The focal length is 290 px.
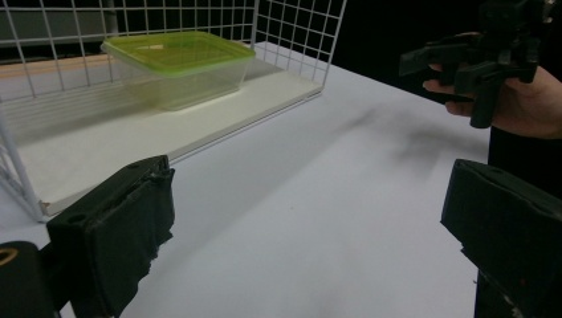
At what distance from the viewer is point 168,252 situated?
0.614 ft

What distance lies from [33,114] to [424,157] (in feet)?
1.37

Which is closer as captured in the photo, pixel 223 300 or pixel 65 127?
pixel 223 300

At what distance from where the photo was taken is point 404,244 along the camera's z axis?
0.23m

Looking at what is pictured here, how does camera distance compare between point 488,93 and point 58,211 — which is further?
point 488,93

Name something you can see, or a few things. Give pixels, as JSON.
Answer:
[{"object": "container", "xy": [175, 62]}]

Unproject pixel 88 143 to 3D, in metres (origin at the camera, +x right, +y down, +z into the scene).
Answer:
(-0.162, -0.013, 0.239)

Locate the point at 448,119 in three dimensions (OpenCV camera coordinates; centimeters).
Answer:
(28.4, -6.7, 48.4)

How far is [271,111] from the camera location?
0.37 metres

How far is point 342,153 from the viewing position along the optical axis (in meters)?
0.33

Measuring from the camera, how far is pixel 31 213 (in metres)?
0.19

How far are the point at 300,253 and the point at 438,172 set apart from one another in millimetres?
218

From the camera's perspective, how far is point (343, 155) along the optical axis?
1.073 feet

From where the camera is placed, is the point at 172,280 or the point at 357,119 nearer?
the point at 172,280

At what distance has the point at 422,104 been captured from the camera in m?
0.53

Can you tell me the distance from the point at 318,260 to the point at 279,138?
163 millimetres

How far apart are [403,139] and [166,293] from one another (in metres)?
0.34

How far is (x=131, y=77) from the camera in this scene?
309mm
